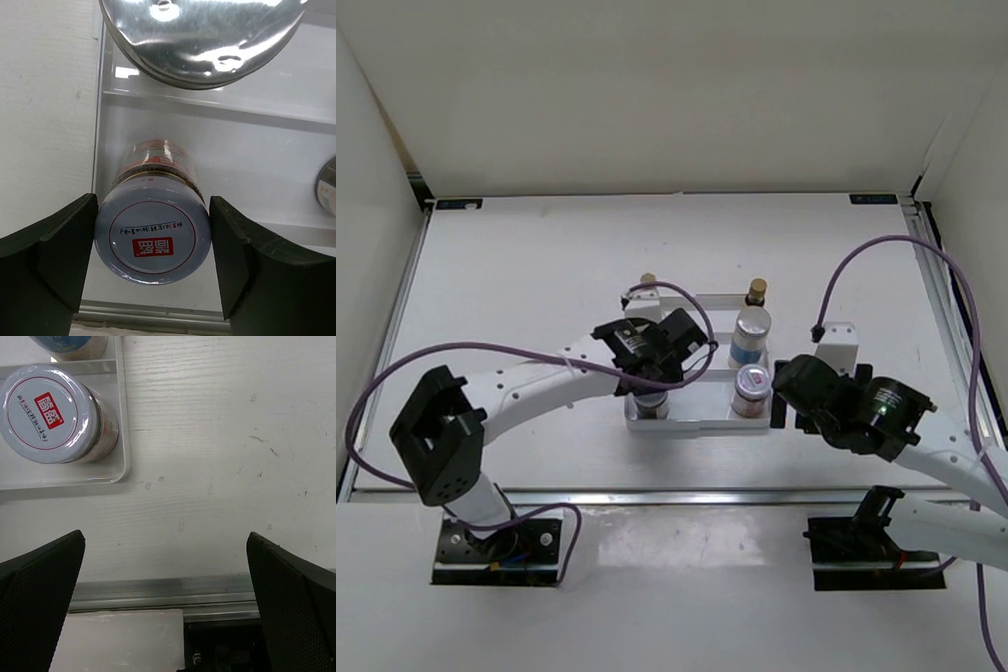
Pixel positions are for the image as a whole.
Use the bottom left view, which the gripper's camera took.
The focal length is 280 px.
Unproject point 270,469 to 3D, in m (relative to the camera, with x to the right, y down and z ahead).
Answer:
(0.104, -0.035, 0.274)

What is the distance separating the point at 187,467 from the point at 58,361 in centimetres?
15.2

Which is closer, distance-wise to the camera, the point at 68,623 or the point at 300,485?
the point at 300,485

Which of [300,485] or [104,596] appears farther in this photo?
[104,596]

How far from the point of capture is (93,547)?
29.1cm

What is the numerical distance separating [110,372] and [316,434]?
209 mm

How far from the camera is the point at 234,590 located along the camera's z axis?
0.30m

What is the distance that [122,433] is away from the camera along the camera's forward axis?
0.822 ft

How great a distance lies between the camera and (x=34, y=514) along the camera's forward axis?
0.29 m

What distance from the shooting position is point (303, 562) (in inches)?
3.93

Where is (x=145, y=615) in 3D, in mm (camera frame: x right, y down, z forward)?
(-24, 121, 295)

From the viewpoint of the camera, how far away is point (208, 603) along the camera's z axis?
30.3cm

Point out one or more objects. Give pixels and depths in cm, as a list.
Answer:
- counter (267, 441): 27.0 cm

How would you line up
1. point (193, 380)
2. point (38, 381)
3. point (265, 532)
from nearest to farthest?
1. point (38, 381)
2. point (193, 380)
3. point (265, 532)

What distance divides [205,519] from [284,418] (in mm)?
126

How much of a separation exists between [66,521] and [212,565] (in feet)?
0.53

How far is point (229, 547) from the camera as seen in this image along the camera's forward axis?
0.29m

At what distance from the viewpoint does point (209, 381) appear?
26.3 cm
